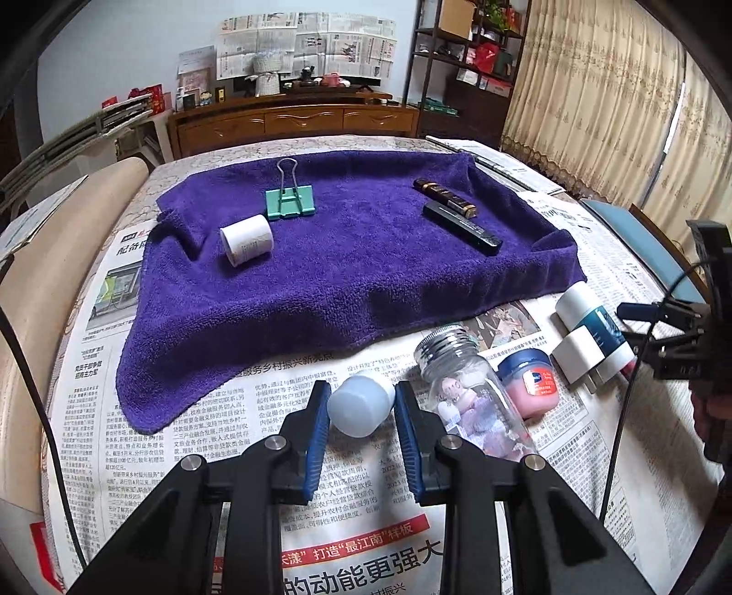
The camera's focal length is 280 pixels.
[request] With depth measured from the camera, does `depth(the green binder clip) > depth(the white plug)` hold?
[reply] yes
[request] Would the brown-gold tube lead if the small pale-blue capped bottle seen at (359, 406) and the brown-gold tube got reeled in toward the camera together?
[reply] no
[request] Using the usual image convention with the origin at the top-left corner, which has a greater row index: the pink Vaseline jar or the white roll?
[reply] the pink Vaseline jar
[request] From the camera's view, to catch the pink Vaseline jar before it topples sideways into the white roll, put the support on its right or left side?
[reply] left
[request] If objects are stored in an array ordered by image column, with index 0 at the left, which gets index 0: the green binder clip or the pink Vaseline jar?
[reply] the green binder clip
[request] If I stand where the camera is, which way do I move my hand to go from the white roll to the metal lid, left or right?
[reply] right
